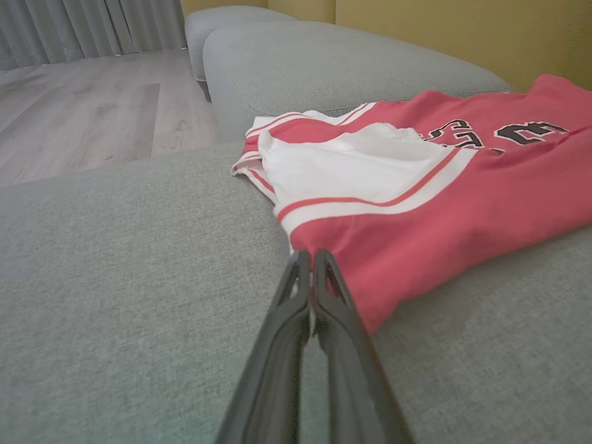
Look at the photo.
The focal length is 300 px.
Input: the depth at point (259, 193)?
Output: Approximately 20.4 centimeters.
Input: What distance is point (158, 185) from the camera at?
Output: Approximately 22.6 centimeters.
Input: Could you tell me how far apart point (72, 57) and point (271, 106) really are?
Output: Approximately 327.7 centimeters.
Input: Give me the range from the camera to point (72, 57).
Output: Approximately 276.5 centimeters.
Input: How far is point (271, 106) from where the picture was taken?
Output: Approximately 48.8 centimeters.
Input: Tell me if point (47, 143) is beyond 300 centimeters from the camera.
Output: No.
